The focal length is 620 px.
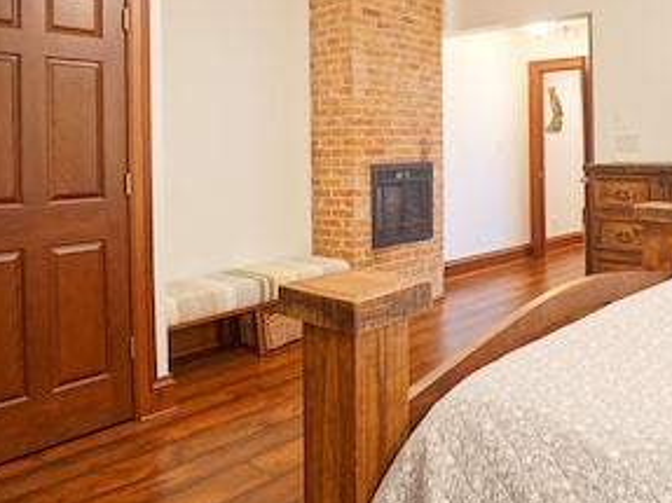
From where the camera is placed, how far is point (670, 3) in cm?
358

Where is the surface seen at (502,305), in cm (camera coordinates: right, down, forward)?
(128, 38, 471)

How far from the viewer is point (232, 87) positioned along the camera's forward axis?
13.1 ft

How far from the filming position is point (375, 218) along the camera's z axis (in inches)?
172

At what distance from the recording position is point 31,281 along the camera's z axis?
8.64 ft

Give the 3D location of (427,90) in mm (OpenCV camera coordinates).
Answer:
(713, -1255, 4598)

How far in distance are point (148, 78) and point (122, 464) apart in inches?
62.3

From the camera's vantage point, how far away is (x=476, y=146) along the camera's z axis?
19.2 feet

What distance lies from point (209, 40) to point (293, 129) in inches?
33.7

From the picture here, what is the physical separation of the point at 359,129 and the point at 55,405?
2.38 metres

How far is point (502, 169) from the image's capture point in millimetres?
6136

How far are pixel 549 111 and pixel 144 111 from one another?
5.36 metres

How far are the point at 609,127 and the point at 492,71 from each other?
217 cm

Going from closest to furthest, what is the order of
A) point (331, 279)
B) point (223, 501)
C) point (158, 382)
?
1. point (331, 279)
2. point (223, 501)
3. point (158, 382)

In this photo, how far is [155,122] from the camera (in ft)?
9.43

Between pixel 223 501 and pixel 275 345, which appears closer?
pixel 223 501

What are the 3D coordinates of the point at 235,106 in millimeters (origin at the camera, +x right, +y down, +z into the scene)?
(-640, -964, 4023)

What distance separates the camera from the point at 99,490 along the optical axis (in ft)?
8.05

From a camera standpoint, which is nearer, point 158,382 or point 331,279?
point 331,279

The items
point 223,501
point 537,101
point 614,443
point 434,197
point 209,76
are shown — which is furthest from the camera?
point 537,101

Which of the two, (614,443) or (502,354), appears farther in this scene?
(502,354)

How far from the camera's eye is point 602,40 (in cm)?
393

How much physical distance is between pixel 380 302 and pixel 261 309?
9.41ft
